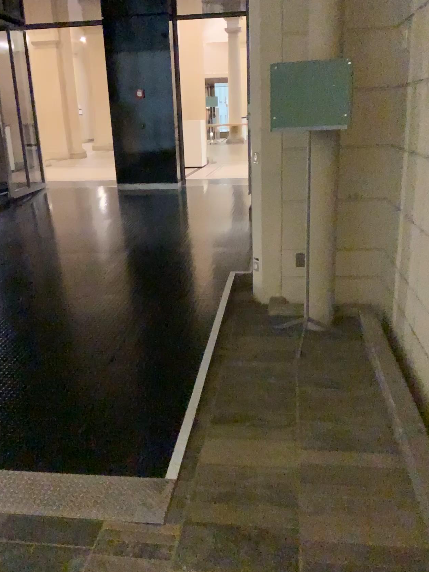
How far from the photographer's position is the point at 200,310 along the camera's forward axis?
4118 millimetres

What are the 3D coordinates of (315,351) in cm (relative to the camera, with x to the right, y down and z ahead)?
(67, 43, 362)

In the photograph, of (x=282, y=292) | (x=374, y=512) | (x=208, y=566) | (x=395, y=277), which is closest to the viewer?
(x=208, y=566)

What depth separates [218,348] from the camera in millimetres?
3703

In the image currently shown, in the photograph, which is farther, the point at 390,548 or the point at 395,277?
the point at 395,277

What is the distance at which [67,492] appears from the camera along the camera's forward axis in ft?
7.58

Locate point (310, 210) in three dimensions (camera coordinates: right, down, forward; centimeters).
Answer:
(66, -52, 374)

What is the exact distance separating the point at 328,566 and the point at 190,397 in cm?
129

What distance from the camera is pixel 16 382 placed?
320 cm

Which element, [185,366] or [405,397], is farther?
[185,366]

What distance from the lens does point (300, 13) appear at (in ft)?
12.3

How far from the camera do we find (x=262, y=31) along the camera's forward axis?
400 cm

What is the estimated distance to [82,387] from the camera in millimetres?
3123

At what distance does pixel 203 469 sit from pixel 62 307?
2183 millimetres

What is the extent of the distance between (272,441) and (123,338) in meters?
1.44

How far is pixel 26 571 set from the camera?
76.2 inches

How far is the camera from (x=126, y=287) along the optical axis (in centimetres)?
455

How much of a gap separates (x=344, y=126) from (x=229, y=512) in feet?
9.55

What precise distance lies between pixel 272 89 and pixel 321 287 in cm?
138

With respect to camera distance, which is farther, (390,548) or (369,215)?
(369,215)

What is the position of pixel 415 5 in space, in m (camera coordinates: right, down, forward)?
(1.16, -1.62, 3.15)

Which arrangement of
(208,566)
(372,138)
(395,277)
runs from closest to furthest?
(208,566), (395,277), (372,138)

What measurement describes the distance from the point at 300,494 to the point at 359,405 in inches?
32.4
